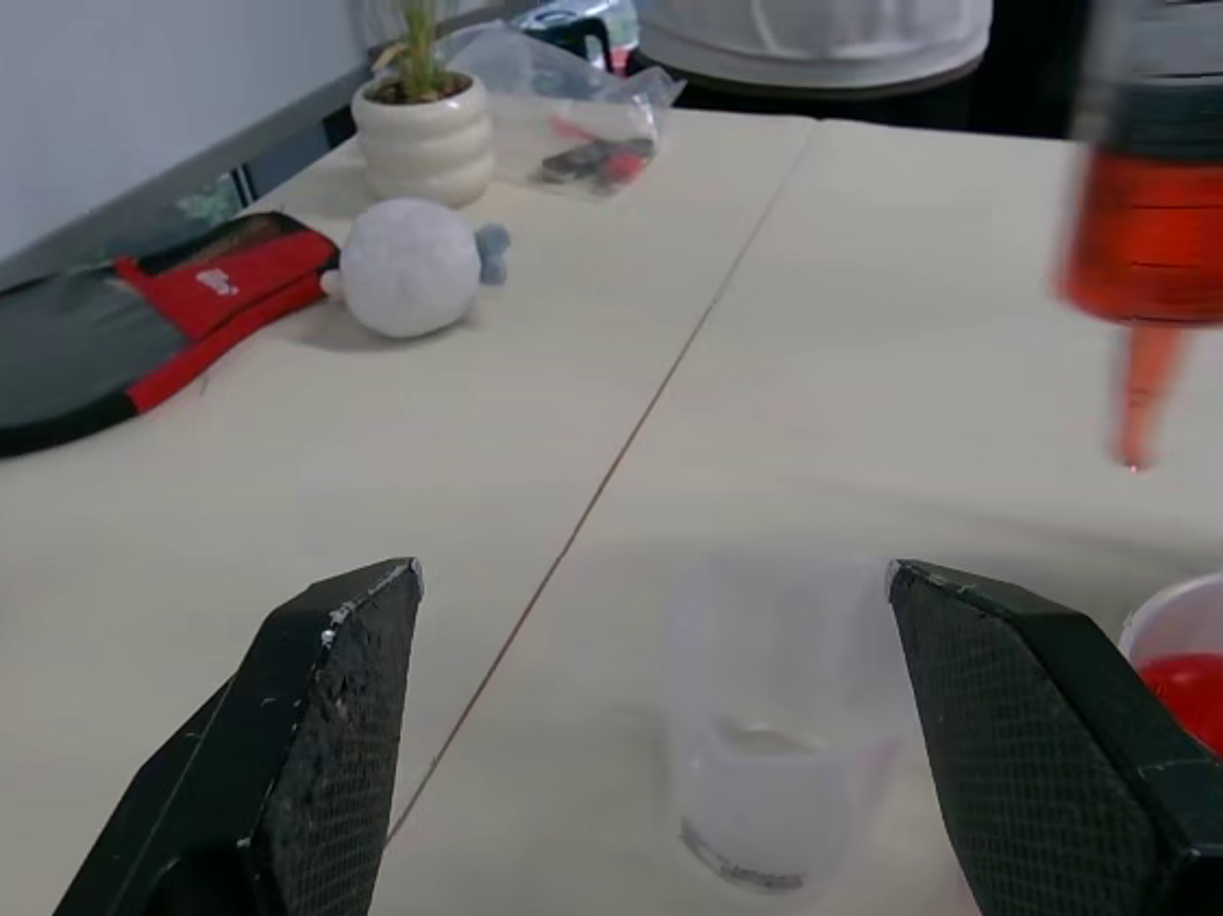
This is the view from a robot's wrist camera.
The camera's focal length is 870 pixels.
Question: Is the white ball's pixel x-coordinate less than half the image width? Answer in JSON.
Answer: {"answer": "yes"}

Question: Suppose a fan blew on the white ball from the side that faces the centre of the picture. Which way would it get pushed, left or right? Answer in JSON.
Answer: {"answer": "left"}

